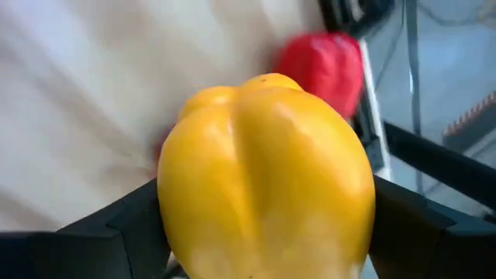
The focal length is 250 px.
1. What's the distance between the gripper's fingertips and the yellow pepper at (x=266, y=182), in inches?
roughly 1.5 inches
